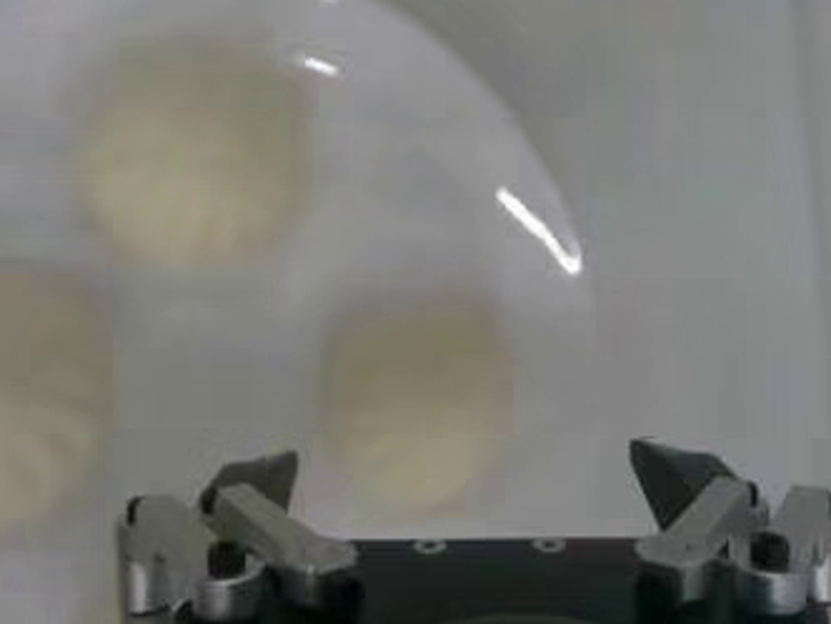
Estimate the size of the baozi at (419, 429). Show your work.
Actual span ≈ 8.4 cm
Edges: (419, 301), (419, 514)
Span in pixels = 514 - 301 = 213 px
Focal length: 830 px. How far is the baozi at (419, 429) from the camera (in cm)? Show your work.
Distance from the camera = focal length · actual span / span in pixels = 830 · 8.4 / 213 = 32.7 cm
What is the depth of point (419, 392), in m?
0.331
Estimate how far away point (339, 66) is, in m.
0.318
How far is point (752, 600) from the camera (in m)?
0.149
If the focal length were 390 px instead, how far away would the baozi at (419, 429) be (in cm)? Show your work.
Distance from the camera = focal length · actual span / span in pixels = 390 · 8.4 / 213 = 15.4 cm
